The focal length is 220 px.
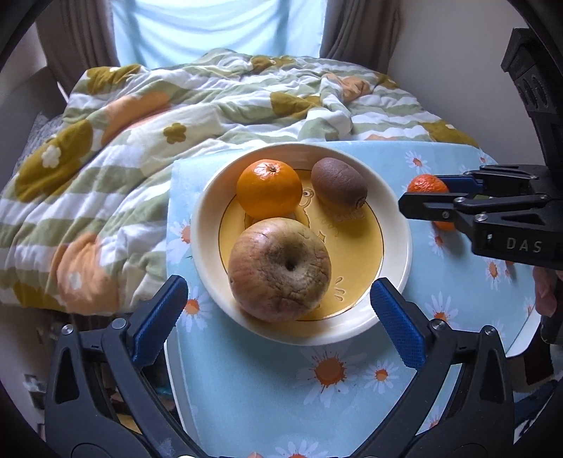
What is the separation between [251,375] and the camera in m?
0.14

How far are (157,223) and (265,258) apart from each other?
334mm

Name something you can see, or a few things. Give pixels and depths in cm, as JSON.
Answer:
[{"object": "wrinkled apple", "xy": [280, 270], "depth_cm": 12.6}, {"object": "plate", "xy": [394, 218], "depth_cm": 19.8}]

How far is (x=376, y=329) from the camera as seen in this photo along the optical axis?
0.17 meters

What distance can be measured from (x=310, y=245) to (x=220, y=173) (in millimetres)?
114

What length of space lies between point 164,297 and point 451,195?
16.8 cm

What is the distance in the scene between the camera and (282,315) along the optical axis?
0.12m

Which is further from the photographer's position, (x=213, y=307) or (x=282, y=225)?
(x=213, y=307)

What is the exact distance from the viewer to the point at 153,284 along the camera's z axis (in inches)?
13.30

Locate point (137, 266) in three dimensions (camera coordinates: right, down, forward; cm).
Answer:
(-28.0, 10.1, 34.9)

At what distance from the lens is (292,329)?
141 millimetres

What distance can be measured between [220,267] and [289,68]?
38.73 inches

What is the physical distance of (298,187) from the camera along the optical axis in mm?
190

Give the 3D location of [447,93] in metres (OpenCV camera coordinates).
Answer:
(0.853, -0.621, 0.723)

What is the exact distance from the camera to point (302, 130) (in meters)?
0.49

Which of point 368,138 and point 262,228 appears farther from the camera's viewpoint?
point 368,138

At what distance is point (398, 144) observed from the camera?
12.36 inches

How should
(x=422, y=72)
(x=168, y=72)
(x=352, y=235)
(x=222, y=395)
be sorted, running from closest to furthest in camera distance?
(x=222, y=395)
(x=352, y=235)
(x=168, y=72)
(x=422, y=72)
